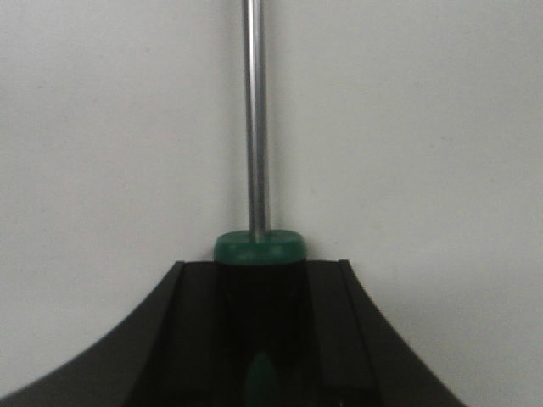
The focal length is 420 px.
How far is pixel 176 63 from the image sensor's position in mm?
115

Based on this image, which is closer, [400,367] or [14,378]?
[400,367]

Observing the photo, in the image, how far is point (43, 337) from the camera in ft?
0.39

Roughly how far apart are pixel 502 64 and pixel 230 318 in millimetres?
98

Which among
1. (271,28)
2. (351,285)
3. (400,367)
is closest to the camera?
(400,367)

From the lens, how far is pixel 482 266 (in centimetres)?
11.8

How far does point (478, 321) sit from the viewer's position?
11.8cm

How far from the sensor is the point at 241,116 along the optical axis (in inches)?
4.56

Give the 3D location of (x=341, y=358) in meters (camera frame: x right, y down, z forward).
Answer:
(0.013, 0.029, 0.070)

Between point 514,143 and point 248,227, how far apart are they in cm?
7.7

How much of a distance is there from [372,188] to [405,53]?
0.123 ft

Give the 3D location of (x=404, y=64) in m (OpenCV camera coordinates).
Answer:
(0.038, -0.033, 0.115)

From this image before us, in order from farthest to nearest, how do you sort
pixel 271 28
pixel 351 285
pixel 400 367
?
pixel 271 28, pixel 351 285, pixel 400 367

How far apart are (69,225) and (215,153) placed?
4.5cm

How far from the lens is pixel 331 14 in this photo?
116 millimetres

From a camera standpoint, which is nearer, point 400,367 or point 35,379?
point 400,367

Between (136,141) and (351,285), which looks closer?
(351,285)

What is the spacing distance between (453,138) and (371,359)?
72 mm

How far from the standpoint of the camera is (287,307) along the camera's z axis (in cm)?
9.8

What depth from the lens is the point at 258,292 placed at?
0.10 metres

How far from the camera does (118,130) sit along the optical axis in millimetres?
116

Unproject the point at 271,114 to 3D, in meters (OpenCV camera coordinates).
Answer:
(0.002, -0.019, 0.116)

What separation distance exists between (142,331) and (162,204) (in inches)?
1.91
